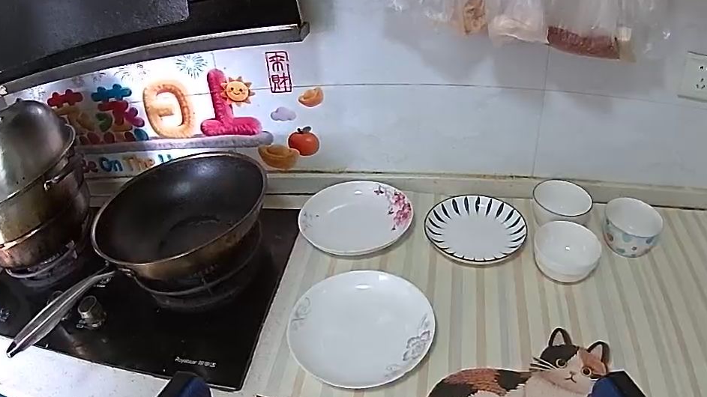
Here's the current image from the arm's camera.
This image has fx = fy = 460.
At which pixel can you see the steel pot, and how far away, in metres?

19,180, 0.580 metres

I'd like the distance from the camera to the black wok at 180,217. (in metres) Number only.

0.753

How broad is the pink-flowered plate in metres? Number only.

0.210

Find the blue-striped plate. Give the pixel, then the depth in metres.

476,228, 0.818 metres

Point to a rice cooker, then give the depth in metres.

rice cooker not visible

